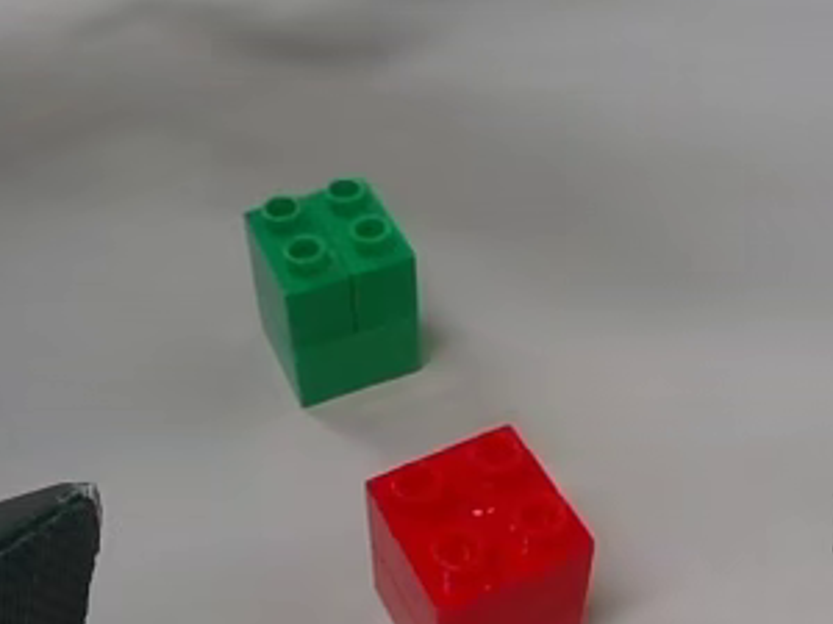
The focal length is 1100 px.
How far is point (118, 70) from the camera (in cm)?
35.3
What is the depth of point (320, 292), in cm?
23.6
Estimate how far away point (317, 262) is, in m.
0.23
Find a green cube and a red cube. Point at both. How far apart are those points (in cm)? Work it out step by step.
Green cube: at (329, 289), depth ≈ 23.6 cm
Red cube: at (478, 561), depth ≈ 18.3 cm
Offset across the image ≈ 5.8 cm
Depth offset = 23.6 − 18.3 = 5.3 cm
Distance = √(offset across the image² + depth offset²) = √(5.8² + 5.3²) = 7.9 cm
